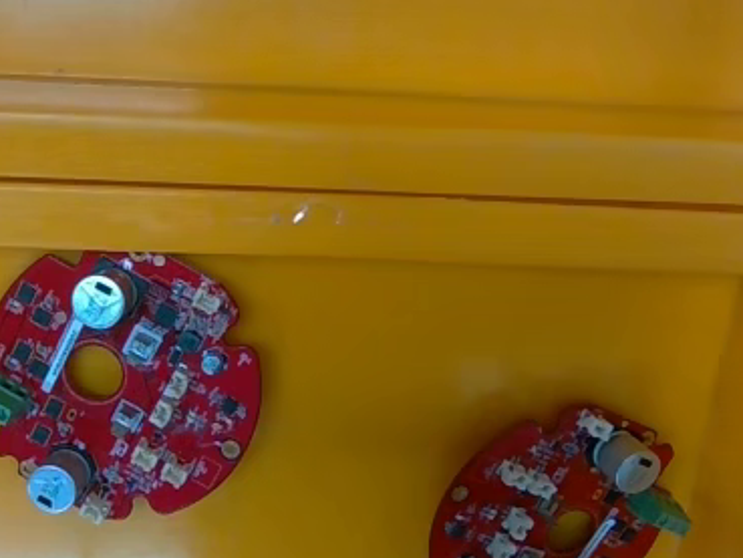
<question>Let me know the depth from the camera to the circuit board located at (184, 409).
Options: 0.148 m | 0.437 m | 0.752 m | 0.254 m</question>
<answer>0.254 m</answer>
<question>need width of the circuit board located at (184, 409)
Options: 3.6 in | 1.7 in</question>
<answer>3.6 in</answer>
